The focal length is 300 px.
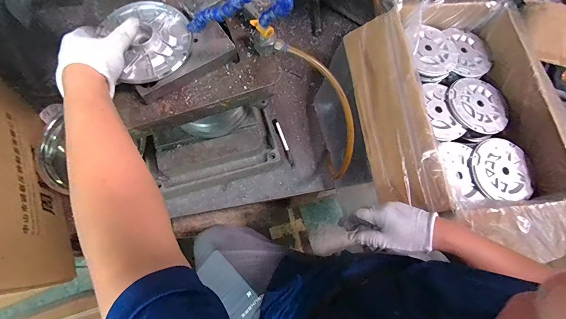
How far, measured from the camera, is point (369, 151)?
60.6cm

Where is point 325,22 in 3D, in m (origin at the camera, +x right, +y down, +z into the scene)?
(0.126, -0.405, 0.873)

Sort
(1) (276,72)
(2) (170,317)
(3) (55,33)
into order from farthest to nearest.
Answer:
(3) (55,33), (1) (276,72), (2) (170,317)

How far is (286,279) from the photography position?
1.904 feet

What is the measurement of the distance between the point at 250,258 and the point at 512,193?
0.537m

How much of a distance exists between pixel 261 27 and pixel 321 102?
37.4 cm

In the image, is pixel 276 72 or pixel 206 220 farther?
pixel 206 220

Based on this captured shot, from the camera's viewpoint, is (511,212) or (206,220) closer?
(511,212)

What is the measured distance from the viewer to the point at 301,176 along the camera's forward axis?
2.385ft

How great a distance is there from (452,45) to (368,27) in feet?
0.655

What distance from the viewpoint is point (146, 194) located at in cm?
31.5

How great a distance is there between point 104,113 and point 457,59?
2.263 ft

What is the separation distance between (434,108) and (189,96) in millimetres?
500

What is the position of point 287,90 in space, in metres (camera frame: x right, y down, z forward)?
(0.011, -0.184, 0.792)

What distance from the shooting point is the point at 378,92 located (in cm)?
61.2

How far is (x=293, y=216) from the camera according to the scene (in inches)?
48.86

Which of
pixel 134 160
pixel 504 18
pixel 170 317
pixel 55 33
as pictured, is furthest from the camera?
pixel 55 33

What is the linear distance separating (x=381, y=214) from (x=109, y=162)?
0.372m

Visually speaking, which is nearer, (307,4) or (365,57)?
(365,57)

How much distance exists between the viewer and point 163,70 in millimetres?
417

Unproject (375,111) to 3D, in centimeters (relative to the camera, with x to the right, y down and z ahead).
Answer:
(19.0, -9.9, 60.8)

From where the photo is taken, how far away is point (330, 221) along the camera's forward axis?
1331mm

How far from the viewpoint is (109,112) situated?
13.38 inches
